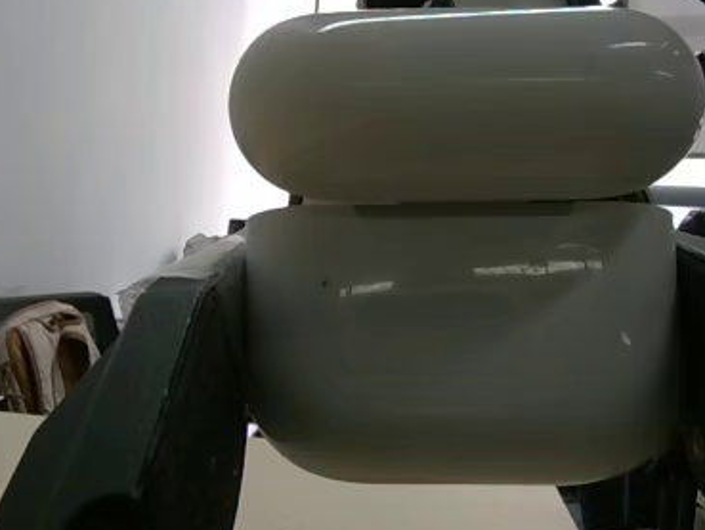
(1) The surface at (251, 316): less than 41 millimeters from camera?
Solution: no
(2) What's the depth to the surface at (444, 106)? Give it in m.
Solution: around 0.079 meters
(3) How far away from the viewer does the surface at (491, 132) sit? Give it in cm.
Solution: around 8.0 centimeters
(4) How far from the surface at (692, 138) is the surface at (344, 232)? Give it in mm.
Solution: around 41 millimeters
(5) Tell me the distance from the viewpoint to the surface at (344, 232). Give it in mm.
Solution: around 88 millimeters
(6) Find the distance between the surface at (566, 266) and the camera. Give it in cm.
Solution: around 8.5 centimeters
